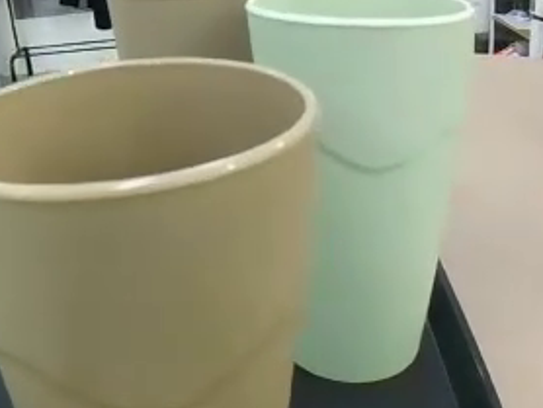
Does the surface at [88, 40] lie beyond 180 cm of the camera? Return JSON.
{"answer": true}
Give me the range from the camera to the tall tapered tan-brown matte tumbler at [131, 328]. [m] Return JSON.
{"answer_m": 0.126}
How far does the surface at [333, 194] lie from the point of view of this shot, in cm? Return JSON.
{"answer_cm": 26.0}
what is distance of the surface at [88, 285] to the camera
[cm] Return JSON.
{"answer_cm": 12.1}
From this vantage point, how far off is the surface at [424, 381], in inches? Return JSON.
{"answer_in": 12.1}
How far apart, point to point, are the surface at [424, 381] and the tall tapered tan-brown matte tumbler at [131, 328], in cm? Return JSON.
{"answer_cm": 21.2}
